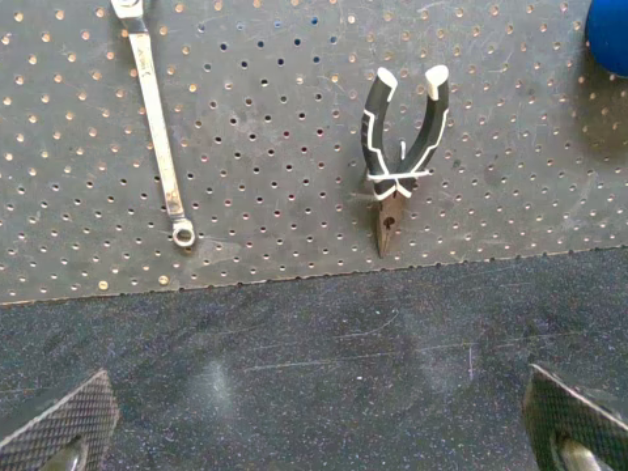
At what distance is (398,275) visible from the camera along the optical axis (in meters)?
0.38

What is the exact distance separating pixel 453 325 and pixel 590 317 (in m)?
0.11

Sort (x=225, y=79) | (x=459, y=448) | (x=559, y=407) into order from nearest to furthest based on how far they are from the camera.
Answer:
(x=559, y=407), (x=459, y=448), (x=225, y=79)

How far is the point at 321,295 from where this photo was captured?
36.3cm

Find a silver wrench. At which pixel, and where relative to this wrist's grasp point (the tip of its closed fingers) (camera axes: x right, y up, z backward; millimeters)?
(155, 121), offset (-114, 119, -208)

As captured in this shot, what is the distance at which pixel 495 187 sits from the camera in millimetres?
364

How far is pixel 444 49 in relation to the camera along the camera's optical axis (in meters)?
0.31

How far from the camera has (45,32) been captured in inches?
10.97

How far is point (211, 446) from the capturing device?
24.8 cm

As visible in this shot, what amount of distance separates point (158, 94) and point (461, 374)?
11.32 inches

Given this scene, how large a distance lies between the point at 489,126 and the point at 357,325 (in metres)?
0.19

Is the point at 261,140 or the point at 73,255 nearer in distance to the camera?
the point at 261,140

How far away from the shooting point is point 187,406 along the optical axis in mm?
273

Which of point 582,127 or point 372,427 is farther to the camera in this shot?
point 582,127

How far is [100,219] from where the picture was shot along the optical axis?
1.120 feet

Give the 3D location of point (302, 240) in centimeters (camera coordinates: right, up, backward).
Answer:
(-1.0, -0.4, -36.8)

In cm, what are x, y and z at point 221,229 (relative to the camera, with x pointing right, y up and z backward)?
(-7.8, 0.5, -35.6)

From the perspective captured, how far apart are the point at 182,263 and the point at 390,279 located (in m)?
0.18
